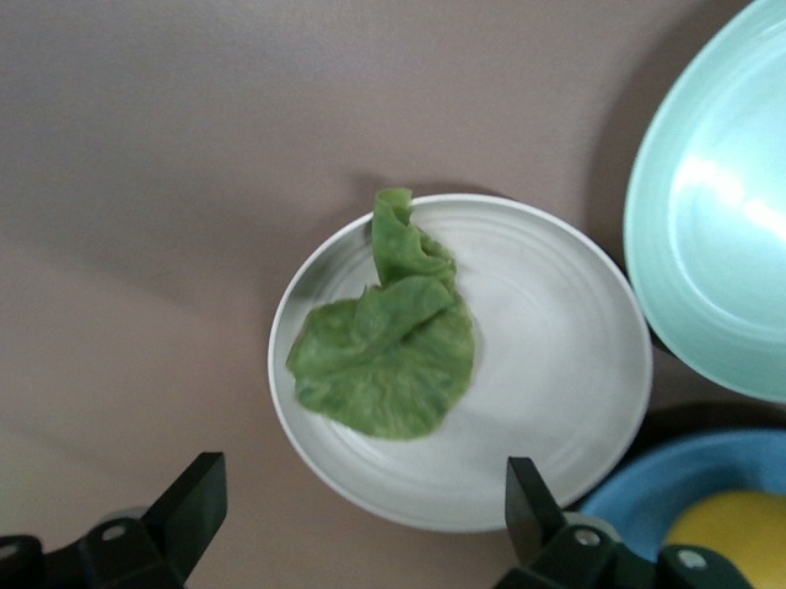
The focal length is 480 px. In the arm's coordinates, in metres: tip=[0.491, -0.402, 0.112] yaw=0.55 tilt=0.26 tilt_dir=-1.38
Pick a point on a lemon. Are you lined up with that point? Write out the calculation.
Lemon: pixel (741, 524)
Going straight down, the gripper lands at: (394, 354)
Offset right in the image: about 0.182 m
Offset up in the image: about -0.082 m
Image right, in the arm's axes = (cos(yaw), sin(yaw)) = (cos(0.55), sin(0.55)) = (0.853, 0.523)
Image up, in the arm's axes = (-sin(yaw), cos(yaw)) = (-0.523, 0.853)
Move = offset right * image right + offset up * image up = 0.182 * (0.853, 0.523) + (-0.082) * (-0.523, 0.853) = (0.198, 0.025) m
Target = tip + move = (0.491, -0.402) + (0.198, 0.025) = (0.689, -0.377) m
Length of the move = sqrt(0.198^2 + 0.025^2) = 0.200 m
Lined up (within 0.02 m)? 0.200 >= 0.02, so no
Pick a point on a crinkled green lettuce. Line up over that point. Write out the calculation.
Crinkled green lettuce: pixel (381, 361)
Going straight down, the gripper lands at: (394, 354)
Offset right in the image: about -0.008 m
Offset up in the image: about -0.006 m
Image right, in the arm's axes = (cos(yaw), sin(yaw)) = (cos(0.55), sin(0.55)) = (0.853, 0.523)
Image up, in the arm's axes = (-sin(yaw), cos(yaw)) = (-0.523, 0.853)
Move = offset right * image right + offset up * image up = -0.008 * (0.853, 0.523) + (-0.006) * (-0.523, 0.853) = (-0.004, -0.009) m
Target = tip + move = (0.491, -0.402) + (-0.004, -0.009) = (0.487, -0.411) m
Length of the move = sqrt((-0.004)^2 + (-0.009)^2) = 0.010 m
Already lined up (within 0.02 m)? 0.010 < 0.02, so yes
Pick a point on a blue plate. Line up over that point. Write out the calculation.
Blue plate: pixel (705, 209)
Going straight down, the gripper lands at: (394, 354)
Offset right in the image: about 0.149 m
Offset up in the image: about 0.078 m
Image right, in the arm's axes = (cos(yaw), sin(yaw)) = (cos(0.55), sin(0.55)) = (0.853, 0.523)
Image up, in the arm's axes = (-sin(yaw), cos(yaw)) = (-0.523, 0.853)
Move = offset right * image right + offset up * image up = 0.149 * (0.853, 0.523) + 0.078 * (-0.523, 0.853) = (0.086, 0.144) m
Target = tip + move = (0.491, -0.402) + (0.086, 0.144) = (0.577, -0.258) m
Length of the move = sqrt(0.086^2 + 0.144^2) = 0.168 m
Already lined up (within 0.02 m)? 0.168 >= 0.02, so no
